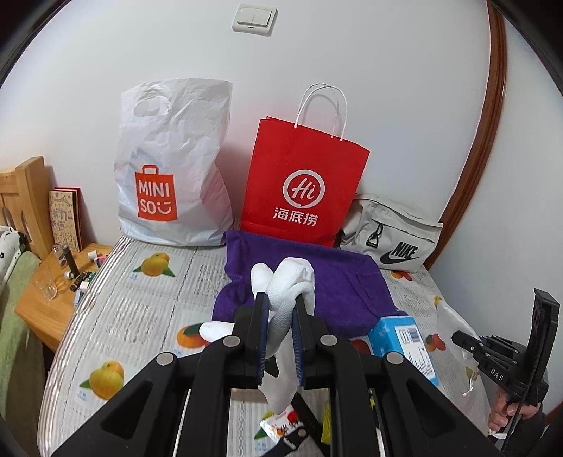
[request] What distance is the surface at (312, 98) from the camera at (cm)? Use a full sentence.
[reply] The surface at (312, 98) appears at a camera distance of 42 cm.
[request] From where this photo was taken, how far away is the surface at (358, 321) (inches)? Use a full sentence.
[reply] The camera sees the surface at (358, 321) at a depth of 14 in.
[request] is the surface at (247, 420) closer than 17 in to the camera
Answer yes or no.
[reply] Yes.
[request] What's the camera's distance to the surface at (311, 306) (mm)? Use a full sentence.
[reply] From where the picture was taken, the surface at (311, 306) is about 124 mm away.
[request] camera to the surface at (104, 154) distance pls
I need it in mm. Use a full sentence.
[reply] Along the camera's viewing axis, the surface at (104, 154) is 411 mm out.
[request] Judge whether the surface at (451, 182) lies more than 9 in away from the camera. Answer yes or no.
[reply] Yes.
